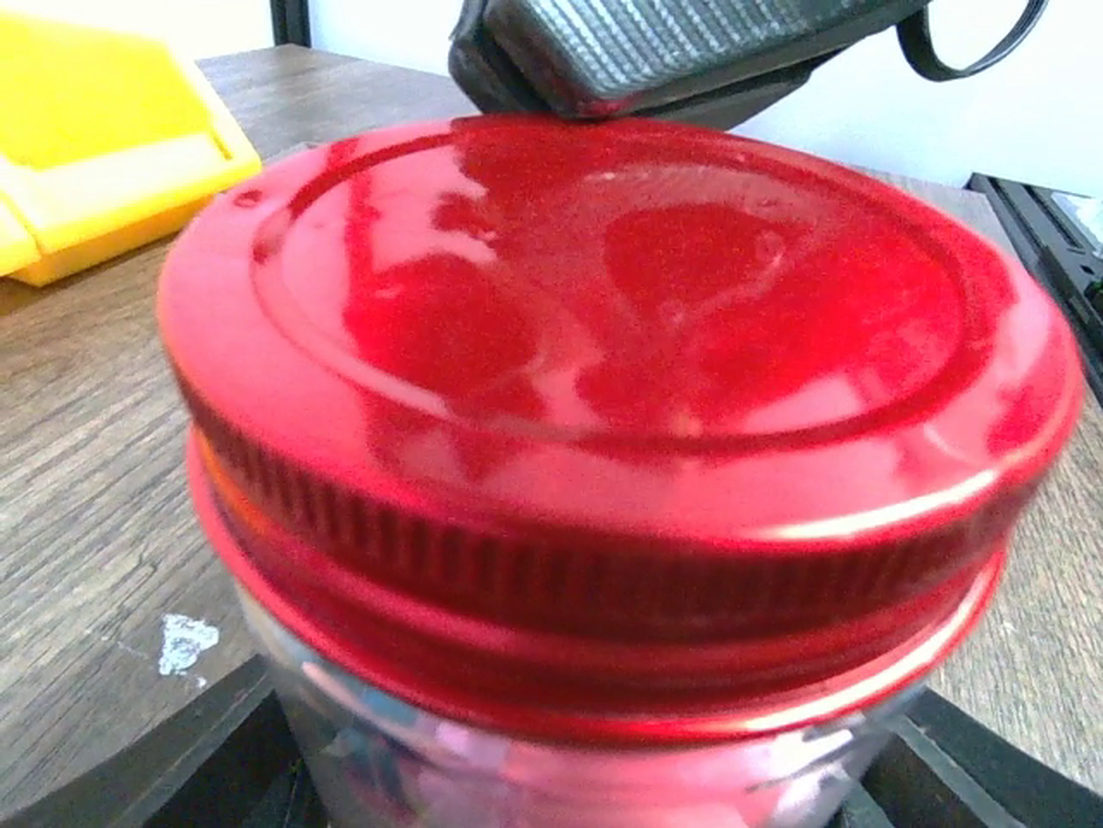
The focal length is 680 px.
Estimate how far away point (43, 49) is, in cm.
32.2
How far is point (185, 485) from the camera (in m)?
0.181
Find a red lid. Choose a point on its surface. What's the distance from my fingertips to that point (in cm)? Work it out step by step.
Where the fingertips would meet: pixel (562, 666), depth ≈ 9.5 cm
Red lid: pixel (617, 426), depth ≈ 4.3 cm
Forward = object depth - fingertip depth = 4.3 - 9.5 = -5.2 cm
Right of the fingertips ≈ 0.3 cm
Down from the fingertips ≈ -3.4 cm
Distance = sqrt(forward^2 + right^2 + down^2) = sqrt((-5.2)^2 + 0.3^2 + (-3.4)^2) = 6.2 cm
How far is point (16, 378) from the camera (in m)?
0.206
